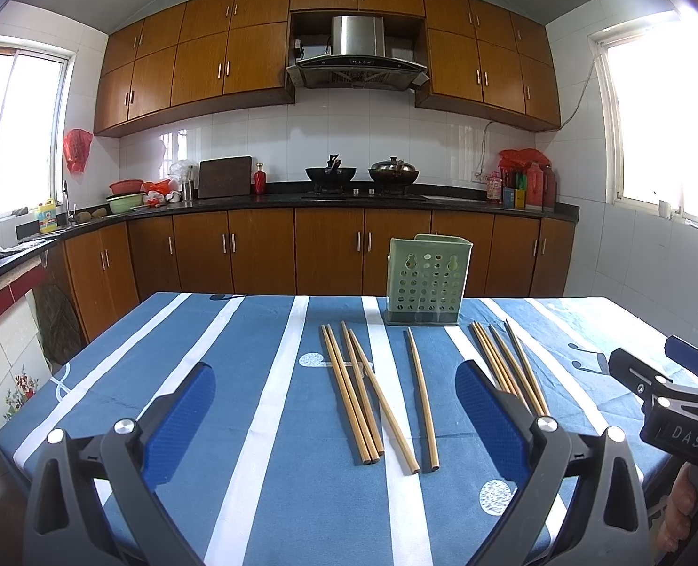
Distance of the spot at column 555, row 307 from the lens?
Options: 2 ft | 3 ft | 6 ft
2 ft

Looking at this photo, would you say the green perforated utensil holder at pixel column 427, row 279 is nearer to the camera than the blue striped tablecloth at pixel column 197, row 354?
Options: Yes | No
No

Seen from the camera, which is farther off, the single stick at pixel column 422, row 394 or the counter at pixel column 338, row 197?
Options: the counter | the single stick
the counter

